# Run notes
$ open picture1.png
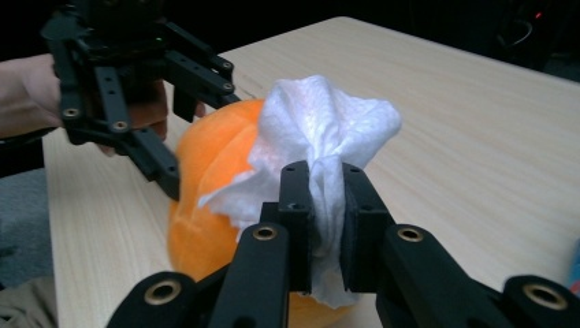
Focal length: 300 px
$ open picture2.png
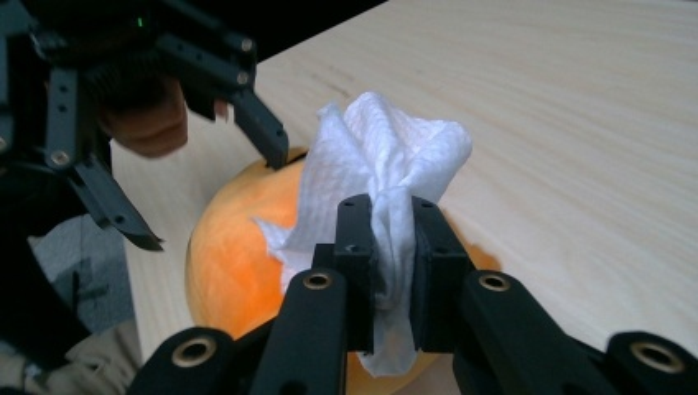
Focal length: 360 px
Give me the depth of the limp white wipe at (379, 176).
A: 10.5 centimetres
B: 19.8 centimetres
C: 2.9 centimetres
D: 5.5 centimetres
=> A
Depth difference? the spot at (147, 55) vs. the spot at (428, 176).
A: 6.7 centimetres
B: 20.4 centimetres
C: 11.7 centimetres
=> A
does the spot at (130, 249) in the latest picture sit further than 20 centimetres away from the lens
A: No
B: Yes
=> B
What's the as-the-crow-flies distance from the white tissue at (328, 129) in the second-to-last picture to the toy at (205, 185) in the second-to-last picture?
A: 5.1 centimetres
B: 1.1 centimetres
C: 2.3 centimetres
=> A
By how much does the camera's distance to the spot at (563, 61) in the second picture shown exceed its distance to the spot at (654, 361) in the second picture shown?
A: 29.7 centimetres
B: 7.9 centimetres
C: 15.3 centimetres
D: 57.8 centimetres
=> A
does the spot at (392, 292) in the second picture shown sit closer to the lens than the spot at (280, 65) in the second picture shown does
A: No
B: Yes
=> B
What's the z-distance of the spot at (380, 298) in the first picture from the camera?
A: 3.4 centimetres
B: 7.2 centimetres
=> B
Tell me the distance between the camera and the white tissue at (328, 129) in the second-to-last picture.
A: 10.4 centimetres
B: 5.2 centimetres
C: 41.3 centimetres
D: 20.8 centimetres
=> A
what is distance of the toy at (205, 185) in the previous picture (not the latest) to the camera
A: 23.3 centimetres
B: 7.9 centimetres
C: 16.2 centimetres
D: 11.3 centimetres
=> D
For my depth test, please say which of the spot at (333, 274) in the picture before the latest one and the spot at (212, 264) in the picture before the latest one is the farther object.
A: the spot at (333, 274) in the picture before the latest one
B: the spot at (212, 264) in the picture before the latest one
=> B
